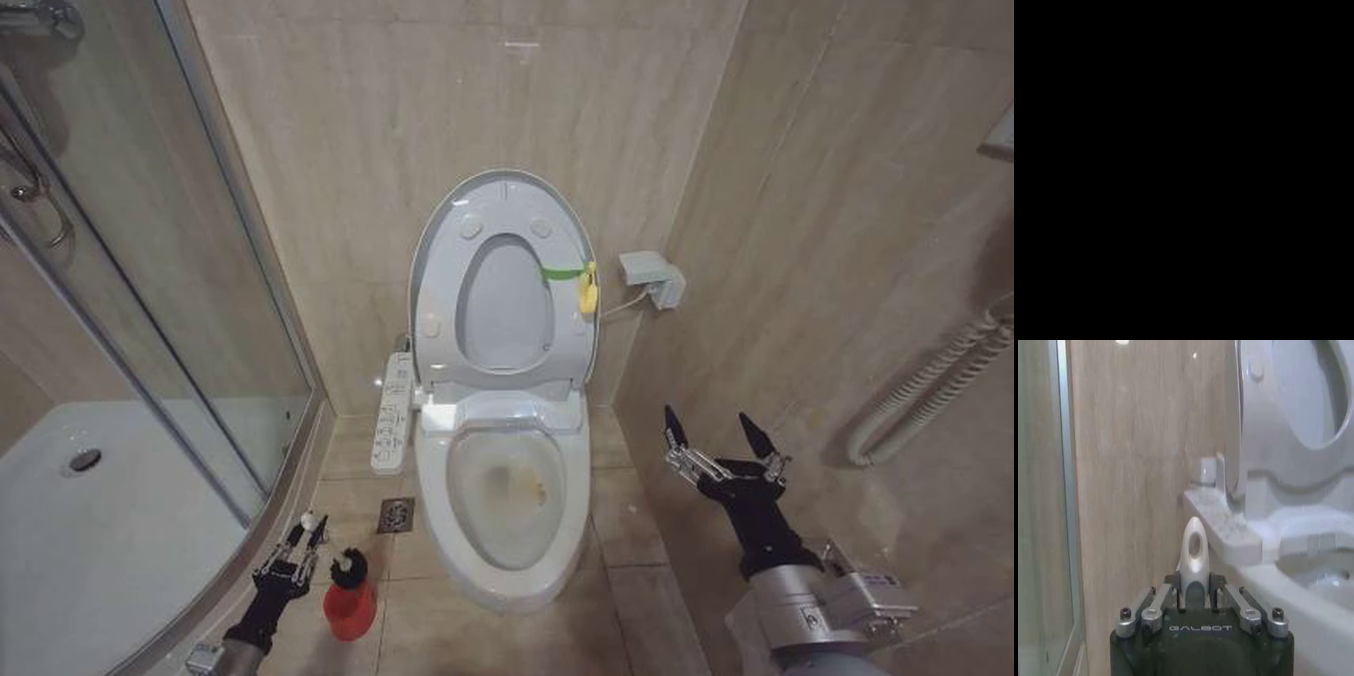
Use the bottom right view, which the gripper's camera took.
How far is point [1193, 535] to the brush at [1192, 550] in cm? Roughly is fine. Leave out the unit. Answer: 1
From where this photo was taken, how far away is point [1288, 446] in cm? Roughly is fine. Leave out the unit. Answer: 50
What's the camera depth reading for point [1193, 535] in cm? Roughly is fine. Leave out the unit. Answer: 20
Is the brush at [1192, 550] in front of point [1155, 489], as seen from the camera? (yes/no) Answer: Yes.
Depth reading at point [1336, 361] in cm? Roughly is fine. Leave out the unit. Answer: 59
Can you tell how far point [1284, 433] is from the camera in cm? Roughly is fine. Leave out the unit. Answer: 49
